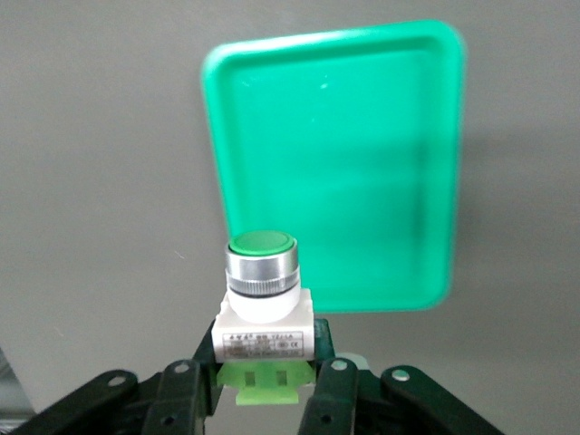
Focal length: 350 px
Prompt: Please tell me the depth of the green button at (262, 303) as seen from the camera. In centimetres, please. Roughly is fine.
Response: ~13cm

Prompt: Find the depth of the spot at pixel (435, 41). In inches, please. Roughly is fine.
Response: ~13in

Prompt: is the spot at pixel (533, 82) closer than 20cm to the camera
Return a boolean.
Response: false

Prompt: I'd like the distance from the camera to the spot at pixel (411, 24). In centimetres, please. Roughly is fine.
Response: ~34cm

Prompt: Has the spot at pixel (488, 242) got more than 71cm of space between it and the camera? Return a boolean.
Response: false

